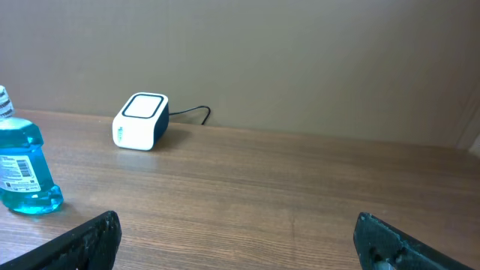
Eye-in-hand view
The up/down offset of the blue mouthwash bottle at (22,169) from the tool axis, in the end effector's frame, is 9.3 cm down.
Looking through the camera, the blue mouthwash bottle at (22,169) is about 30.1 cm away.
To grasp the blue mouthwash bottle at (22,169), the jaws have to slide left.
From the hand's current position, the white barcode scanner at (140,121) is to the left.
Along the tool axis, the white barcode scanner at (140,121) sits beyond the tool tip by 38.7 cm.
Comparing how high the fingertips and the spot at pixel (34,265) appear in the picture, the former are higher.
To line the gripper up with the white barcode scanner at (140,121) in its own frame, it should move 20.0 cm left and 10.9 cm down.
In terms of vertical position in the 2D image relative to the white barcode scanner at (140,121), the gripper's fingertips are further down.
